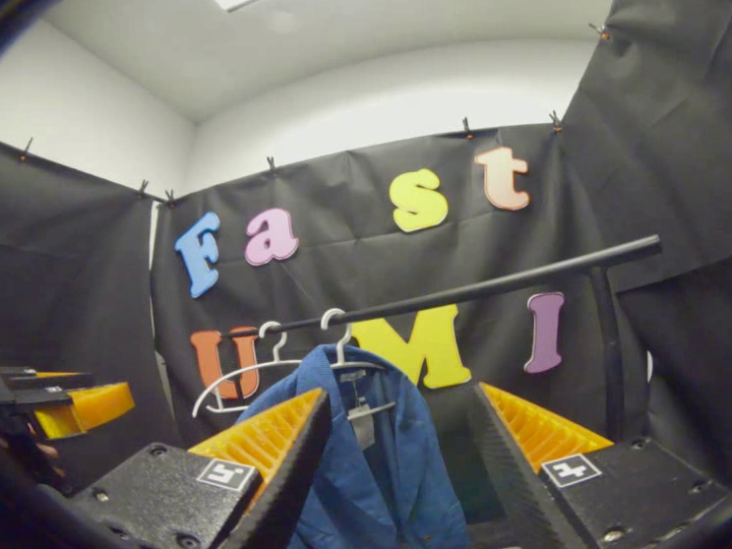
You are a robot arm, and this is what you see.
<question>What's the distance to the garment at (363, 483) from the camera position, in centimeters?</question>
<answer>34.0</answer>
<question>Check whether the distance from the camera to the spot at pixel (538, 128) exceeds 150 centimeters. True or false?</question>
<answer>False</answer>
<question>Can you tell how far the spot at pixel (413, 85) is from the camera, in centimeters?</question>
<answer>177.6</answer>
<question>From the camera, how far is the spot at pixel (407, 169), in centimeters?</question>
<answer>106.8</answer>
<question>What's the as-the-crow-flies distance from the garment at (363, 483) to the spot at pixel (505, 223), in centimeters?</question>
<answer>91.8</answer>
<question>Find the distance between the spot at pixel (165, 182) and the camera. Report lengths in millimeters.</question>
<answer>1843</answer>
